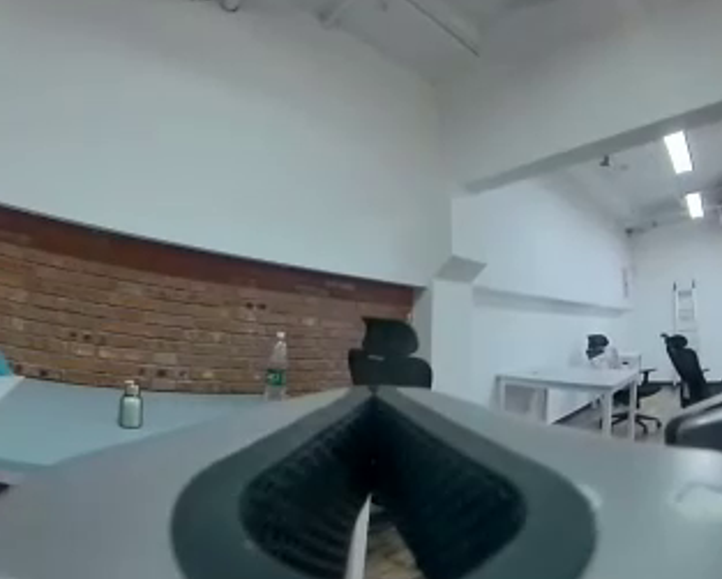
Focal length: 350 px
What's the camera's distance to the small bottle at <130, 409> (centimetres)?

About 97.7 cm

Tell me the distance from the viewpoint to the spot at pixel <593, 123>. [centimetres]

About 147.6 cm

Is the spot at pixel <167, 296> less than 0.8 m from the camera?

Nope

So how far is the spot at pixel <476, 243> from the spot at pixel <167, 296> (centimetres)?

About 180.4 cm

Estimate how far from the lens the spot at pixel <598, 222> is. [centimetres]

About 438.8 cm

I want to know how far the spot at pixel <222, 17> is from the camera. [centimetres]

About 145.0 cm

